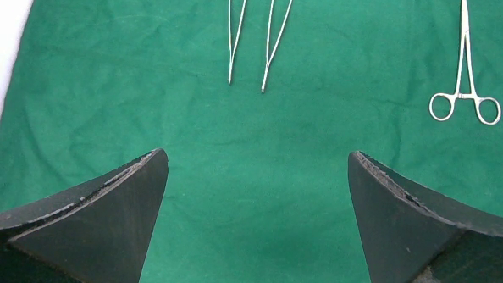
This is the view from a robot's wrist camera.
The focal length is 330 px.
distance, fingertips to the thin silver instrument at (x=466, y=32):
30.7 cm
